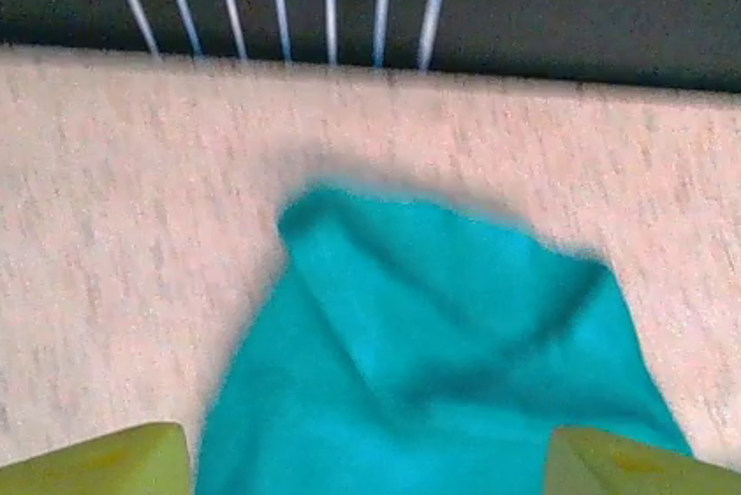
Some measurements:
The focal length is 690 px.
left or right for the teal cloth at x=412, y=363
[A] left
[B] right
[B] right
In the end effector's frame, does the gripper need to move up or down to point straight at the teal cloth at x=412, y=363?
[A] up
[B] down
[B] down
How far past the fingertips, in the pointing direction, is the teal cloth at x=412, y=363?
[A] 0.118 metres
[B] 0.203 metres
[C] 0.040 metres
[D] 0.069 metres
[A] 0.118 metres
